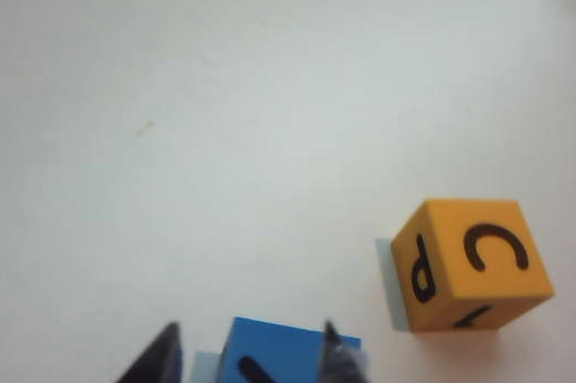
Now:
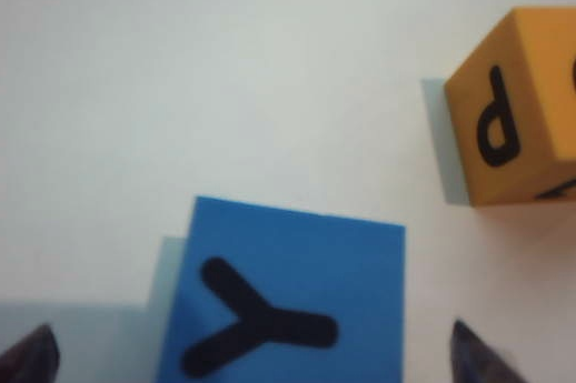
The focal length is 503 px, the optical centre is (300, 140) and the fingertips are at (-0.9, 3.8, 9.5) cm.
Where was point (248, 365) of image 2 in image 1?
out of view
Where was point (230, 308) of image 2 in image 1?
out of view
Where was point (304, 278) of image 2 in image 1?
[299, 370]
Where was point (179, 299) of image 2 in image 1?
[224, 382]
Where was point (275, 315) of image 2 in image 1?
out of view
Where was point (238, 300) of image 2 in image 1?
out of view
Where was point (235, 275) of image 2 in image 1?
[258, 368]
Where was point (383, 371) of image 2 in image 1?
out of view
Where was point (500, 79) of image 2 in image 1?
[422, 243]
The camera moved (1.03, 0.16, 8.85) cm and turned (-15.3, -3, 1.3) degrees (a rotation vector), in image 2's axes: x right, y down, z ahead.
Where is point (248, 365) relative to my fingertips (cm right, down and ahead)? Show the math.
Same point in image 1: out of view, so can't triangulate
Depth ≈ 10.3 cm
Right of the camera = (x - centre x) · depth / focal length = (248 - 300) · 10.3 / 503 = -1.1 cm
Down from the camera = (y - centre y) · depth / focal length = (365 - 140) · 10.3 / 503 = 4.6 cm
Offset = (right, down, depth) - fingertips = (-1.1, 4.6, 10.3) - (-0.9, 3.8, 9.5) = (-0.2, 0.8, 0.8) cm
Between the fingers? maybe
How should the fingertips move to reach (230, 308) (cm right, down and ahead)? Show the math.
Same point in image 1: out of view, so can't triangulate
Depth ≈ 10.6 cm
Right of the camera = (x - centre x) · depth / focal length = (230 - 300) · 10.6 / 503 = -1.5 cm
Down from the camera = (y - centre y) · depth / focal length = (308 - 140) · 10.6 / 503 = 3.5 cm
Offset = (right, down, depth) - fingertips = (-1.5, 3.5, 10.6) - (-0.9, 3.8, 9.5) = (-0.6, -0.3, 1.1) cm
Between the fingers? maybe
